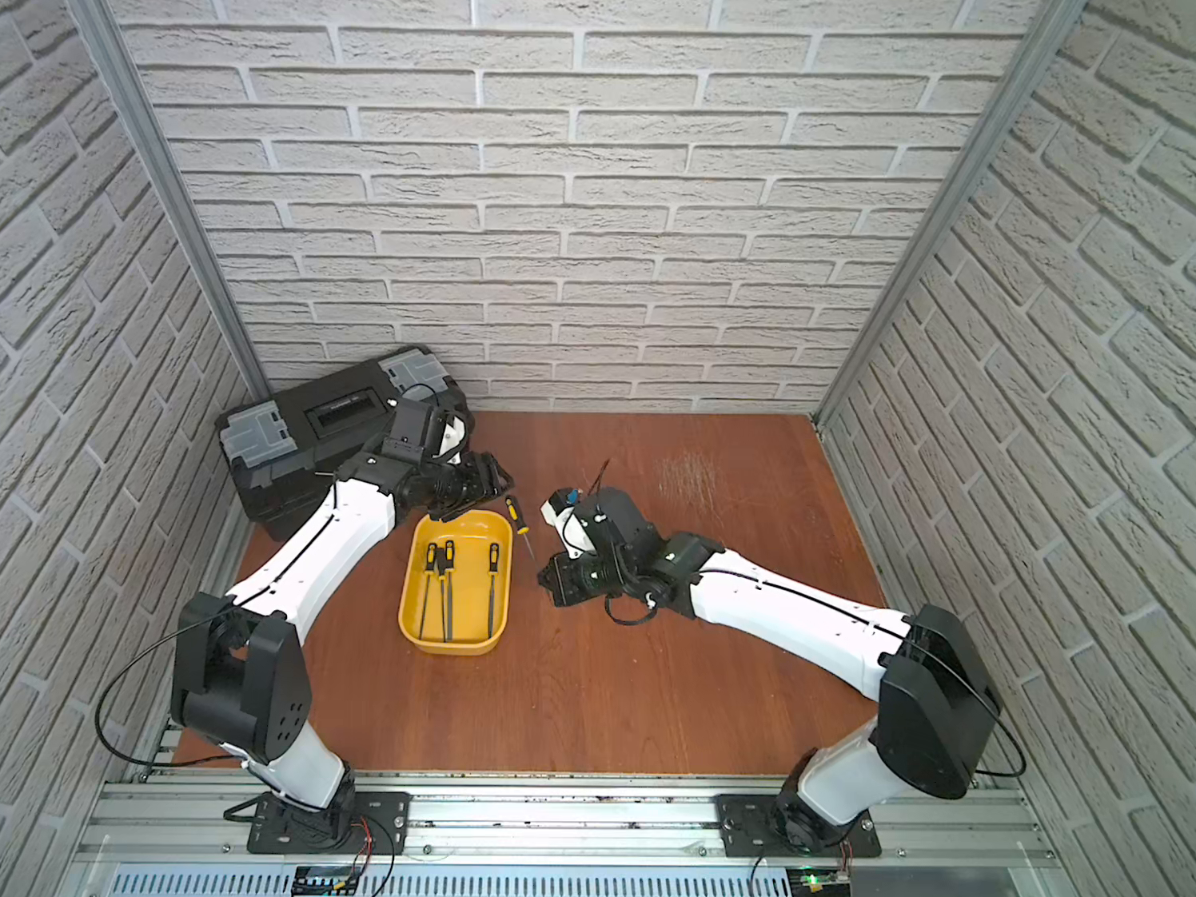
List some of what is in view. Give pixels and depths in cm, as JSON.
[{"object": "aluminium mounting rail frame", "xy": [481, 819], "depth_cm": 77.2}]
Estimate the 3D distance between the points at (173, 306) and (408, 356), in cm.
38.2
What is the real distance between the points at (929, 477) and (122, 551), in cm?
123.8
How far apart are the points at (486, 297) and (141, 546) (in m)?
0.683
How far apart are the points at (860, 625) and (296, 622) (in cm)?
46.4
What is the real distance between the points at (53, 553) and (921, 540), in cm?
126.1
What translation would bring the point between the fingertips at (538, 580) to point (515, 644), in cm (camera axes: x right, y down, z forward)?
-3.4, 11.8, 8.4
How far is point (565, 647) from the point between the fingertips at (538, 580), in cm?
15.7
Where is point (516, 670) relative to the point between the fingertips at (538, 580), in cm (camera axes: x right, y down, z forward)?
-3.2, 15.0, 6.0
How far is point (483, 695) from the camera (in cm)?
87.2
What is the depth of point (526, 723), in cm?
83.9
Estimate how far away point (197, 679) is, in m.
0.458
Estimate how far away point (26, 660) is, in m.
0.649
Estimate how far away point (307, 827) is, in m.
0.689
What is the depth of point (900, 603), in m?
1.023
